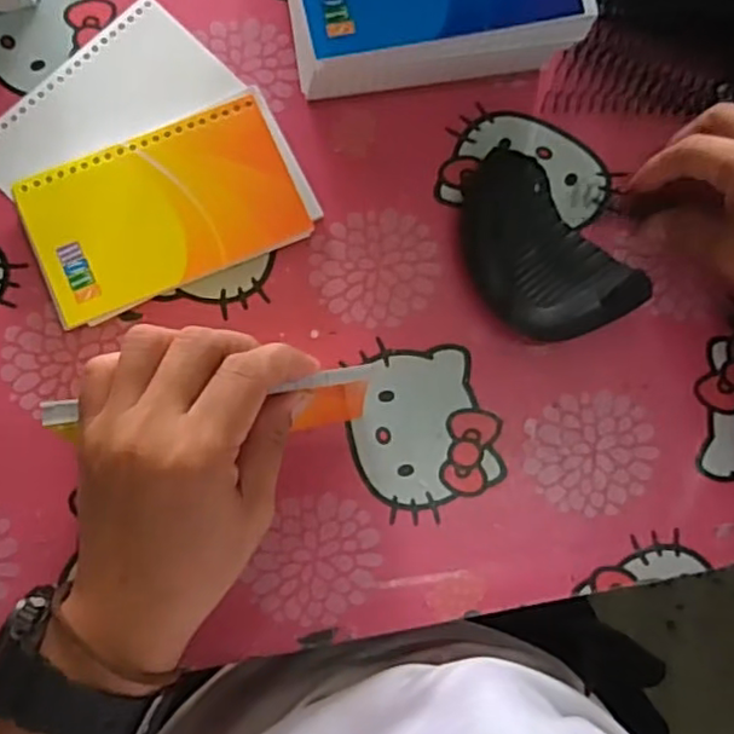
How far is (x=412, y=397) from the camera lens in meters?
0.376

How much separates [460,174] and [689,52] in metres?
0.147

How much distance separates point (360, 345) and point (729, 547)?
21.2cm

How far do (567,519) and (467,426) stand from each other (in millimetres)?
68

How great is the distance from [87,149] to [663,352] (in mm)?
317

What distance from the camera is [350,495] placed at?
0.365 m

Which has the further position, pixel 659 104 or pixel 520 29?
pixel 659 104

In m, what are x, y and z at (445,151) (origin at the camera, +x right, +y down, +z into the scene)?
(0.041, -0.116, 0.400)

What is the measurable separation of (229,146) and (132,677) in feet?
0.829

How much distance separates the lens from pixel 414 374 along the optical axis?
1.241 ft

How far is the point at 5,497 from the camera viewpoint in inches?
13.69

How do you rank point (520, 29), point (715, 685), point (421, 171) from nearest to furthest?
1. point (520, 29)
2. point (421, 171)
3. point (715, 685)

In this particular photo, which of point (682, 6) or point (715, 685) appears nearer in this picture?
point (682, 6)

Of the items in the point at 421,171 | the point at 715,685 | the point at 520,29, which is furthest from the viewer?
the point at 715,685

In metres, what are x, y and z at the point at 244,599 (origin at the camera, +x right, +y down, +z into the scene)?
(-0.060, 0.112, 0.350)

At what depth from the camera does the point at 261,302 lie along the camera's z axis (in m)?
0.377

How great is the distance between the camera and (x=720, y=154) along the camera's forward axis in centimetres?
34.1

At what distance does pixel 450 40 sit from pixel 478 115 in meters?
0.057

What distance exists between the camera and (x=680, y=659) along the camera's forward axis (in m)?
1.215

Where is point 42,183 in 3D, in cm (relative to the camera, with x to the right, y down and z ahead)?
(-16.4, -9.2, 36.2)

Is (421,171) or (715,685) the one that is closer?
(421,171)

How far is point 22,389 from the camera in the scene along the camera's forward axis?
0.356m

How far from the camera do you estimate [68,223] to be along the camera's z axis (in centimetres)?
35.9
